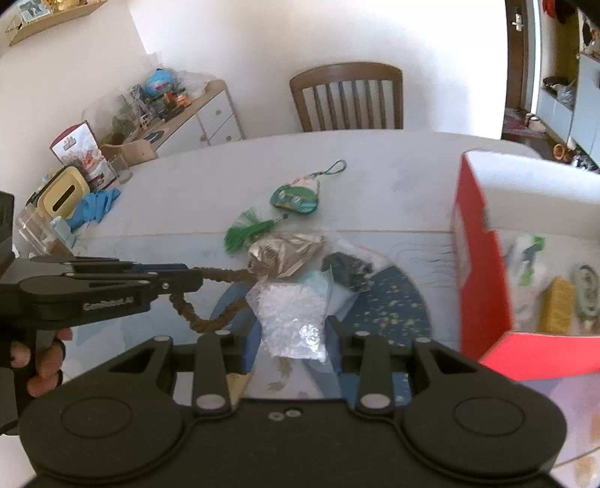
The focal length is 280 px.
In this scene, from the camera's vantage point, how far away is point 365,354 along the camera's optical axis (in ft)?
0.270

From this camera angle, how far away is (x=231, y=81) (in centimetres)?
109.9

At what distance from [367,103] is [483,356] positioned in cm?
113.8

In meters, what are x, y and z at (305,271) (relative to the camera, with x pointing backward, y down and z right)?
(-0.336, 0.018, 0.015)

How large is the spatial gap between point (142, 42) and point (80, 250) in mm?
1155

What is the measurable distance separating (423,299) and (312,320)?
7.37 inches

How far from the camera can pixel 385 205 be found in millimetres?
381

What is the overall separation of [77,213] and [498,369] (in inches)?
35.33

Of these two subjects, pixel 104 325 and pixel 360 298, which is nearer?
pixel 360 298

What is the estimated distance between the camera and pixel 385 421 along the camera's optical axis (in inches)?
1.99

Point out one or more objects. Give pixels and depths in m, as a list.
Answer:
- cluttered sideboard (180, 112): 0.948 m
- red box (483, 285): 0.189 m

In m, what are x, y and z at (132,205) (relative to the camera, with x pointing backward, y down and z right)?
(-0.579, -0.122, -0.382)

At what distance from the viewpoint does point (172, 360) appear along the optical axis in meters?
0.081

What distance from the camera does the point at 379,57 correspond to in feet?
2.960

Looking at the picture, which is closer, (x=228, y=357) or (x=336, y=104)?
(x=228, y=357)

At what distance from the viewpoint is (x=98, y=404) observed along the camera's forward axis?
4.6 centimetres

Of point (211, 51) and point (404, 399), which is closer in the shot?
point (404, 399)

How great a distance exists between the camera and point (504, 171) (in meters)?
0.243
